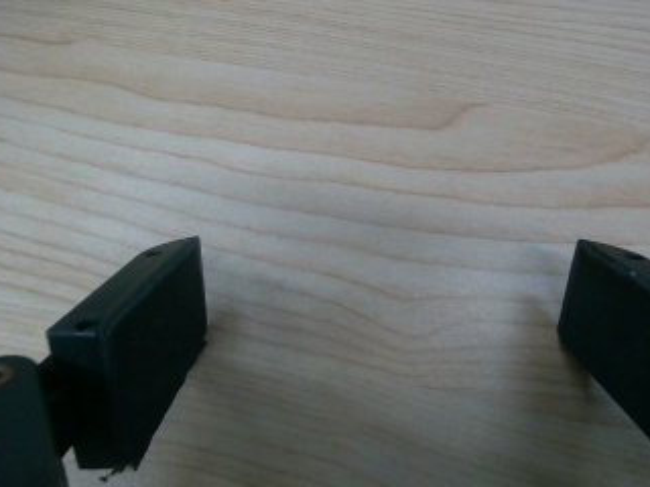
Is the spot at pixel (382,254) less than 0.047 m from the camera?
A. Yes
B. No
B

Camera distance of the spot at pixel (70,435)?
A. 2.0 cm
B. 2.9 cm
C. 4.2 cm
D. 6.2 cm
D

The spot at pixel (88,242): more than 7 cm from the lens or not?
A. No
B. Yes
B

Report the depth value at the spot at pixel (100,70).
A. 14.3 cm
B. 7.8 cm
A

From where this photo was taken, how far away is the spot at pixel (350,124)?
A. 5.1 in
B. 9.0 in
A

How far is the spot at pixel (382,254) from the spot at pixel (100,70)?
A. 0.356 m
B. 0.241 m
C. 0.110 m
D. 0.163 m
C

